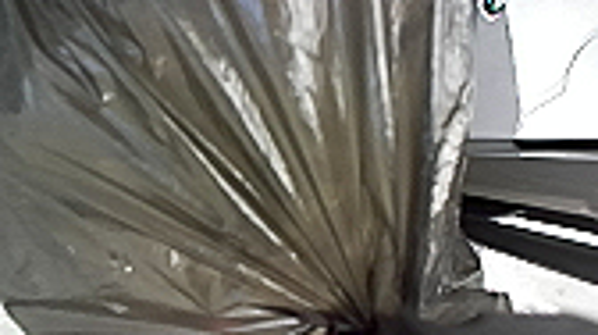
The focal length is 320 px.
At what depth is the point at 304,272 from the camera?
0.141 m

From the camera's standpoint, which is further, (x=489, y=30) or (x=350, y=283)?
(x=489, y=30)

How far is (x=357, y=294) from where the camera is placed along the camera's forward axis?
135 mm

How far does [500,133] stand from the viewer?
569mm

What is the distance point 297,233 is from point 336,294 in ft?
0.112

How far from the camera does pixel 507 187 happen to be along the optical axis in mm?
226

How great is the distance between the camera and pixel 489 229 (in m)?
0.209

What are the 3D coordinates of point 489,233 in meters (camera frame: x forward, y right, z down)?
(0.209, 0.123, 0.043)

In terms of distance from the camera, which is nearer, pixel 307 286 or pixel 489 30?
pixel 307 286

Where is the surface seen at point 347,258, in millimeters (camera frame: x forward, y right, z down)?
(133, 20, 37)

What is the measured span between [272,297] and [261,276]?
0.011 meters

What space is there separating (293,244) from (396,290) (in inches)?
1.85

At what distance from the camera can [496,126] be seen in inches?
22.23

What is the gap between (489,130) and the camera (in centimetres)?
56.0

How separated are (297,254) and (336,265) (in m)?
0.019

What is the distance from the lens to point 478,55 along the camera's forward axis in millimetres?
556
